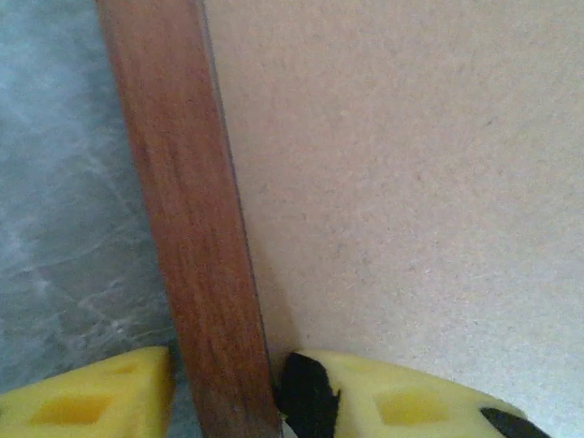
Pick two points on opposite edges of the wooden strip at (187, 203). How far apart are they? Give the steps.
True size ≈ 1.6 cm
Edge pixels: (148, 213), (236, 192)
Size in pixels = √((236 - 148)² + (213 - 192)²) = 90 px
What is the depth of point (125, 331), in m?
0.088
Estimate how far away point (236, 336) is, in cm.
8.0
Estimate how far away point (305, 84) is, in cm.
7.8
